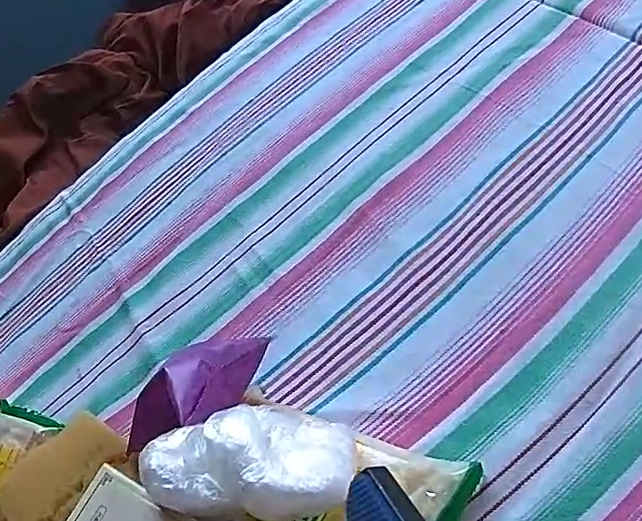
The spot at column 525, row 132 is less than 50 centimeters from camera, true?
Yes
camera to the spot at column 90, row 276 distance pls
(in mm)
About 336 millimeters
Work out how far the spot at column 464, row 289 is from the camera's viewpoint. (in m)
About 0.232 meters
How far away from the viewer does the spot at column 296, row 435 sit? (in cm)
About 15.9 centimeters
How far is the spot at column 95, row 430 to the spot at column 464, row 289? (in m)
About 0.172 meters
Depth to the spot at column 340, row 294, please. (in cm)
About 25.6 centimeters
